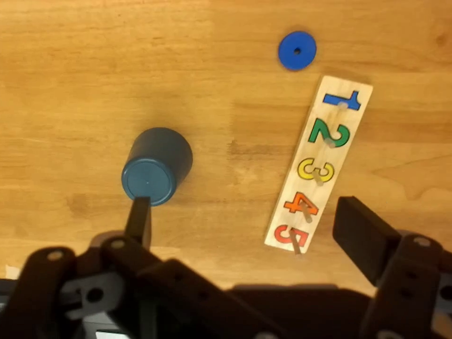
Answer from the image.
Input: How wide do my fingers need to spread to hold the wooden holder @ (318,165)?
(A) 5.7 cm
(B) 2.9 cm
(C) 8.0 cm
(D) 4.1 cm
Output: (A)
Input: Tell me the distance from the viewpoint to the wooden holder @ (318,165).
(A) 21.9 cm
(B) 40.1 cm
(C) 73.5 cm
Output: (B)
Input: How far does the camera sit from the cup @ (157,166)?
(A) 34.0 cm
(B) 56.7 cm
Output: (A)
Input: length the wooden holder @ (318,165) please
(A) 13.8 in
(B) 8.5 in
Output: (B)
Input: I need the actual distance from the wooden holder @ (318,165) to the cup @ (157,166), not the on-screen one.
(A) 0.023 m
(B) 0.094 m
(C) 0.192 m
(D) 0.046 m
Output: (C)
